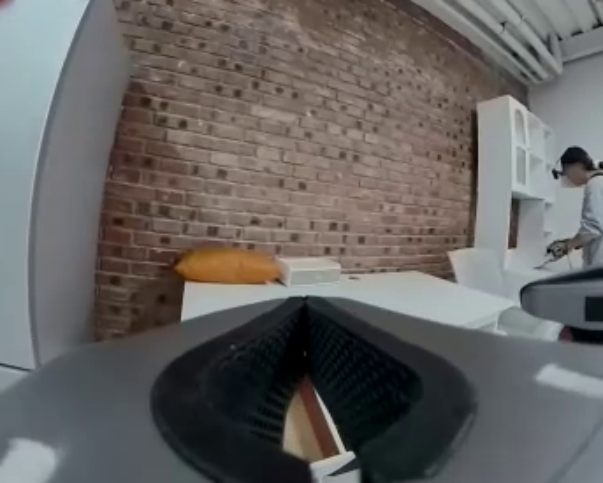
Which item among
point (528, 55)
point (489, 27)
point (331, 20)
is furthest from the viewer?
point (528, 55)

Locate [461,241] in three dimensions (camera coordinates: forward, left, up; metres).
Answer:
(1.775, -1.148, -0.044)

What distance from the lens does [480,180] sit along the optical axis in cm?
165.6

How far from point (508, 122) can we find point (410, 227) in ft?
3.441

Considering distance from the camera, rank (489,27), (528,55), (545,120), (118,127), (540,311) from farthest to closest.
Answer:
1. (545,120)
2. (528,55)
3. (489,27)
4. (118,127)
5. (540,311)

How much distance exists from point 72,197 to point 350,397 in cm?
74.6

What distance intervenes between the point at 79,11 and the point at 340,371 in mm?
641

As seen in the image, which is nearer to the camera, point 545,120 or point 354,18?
point 354,18

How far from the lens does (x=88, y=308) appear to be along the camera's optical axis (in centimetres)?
80.4

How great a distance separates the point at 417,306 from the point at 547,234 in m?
1.993

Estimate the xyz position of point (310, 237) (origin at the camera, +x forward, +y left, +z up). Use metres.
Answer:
(1.251, -0.041, 0.015)

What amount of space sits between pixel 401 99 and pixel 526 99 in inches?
88.38

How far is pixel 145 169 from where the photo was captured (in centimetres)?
91.0

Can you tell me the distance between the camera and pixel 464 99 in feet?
5.356

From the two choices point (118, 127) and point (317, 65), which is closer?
point (118, 127)

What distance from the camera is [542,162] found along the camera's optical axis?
174.1cm

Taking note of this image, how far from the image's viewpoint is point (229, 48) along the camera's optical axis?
36.58 inches

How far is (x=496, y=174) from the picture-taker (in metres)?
1.537

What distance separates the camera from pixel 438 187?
5.209 ft

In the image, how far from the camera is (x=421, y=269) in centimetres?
161.8

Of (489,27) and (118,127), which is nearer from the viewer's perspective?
(118,127)

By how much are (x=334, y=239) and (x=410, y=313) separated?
52.9cm

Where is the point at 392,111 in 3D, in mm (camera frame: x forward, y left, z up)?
(1343, -532, 727)
